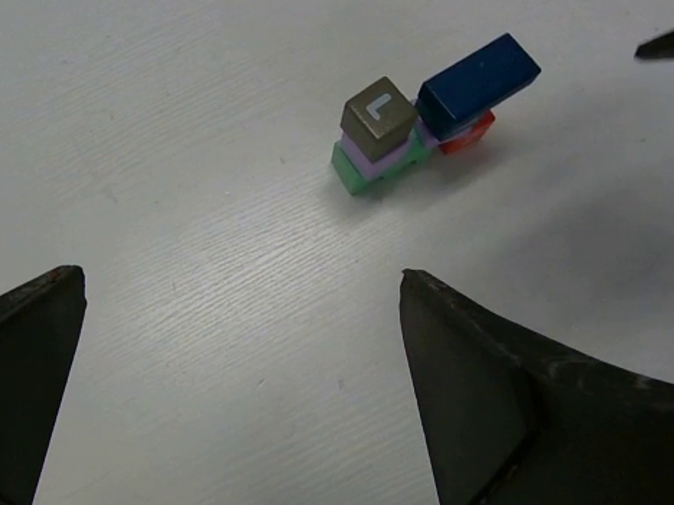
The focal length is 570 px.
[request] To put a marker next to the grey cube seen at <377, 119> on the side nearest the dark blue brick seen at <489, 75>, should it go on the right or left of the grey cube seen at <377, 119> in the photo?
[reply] right
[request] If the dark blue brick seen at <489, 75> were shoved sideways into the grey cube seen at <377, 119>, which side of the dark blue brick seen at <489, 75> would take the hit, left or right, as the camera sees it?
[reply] left
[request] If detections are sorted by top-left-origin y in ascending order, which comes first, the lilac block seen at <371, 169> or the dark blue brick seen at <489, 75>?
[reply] the dark blue brick
